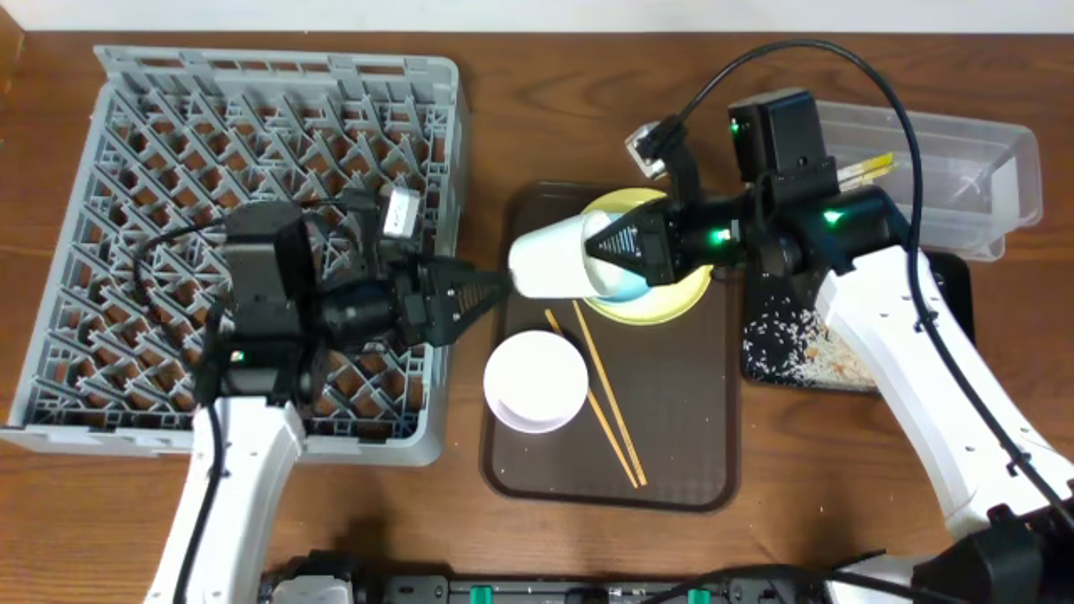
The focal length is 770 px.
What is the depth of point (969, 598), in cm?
42.1
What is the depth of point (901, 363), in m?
0.465
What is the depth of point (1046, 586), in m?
0.439
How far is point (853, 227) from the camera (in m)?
0.512
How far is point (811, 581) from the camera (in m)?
0.709
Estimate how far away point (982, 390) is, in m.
0.445
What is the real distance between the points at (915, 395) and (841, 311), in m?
0.073
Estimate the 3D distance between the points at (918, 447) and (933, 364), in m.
0.055
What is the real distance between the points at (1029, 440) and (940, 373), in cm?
5.7
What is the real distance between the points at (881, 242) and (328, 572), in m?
0.528
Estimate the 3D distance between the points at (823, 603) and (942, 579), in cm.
27.5
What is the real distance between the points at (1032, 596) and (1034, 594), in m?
0.001
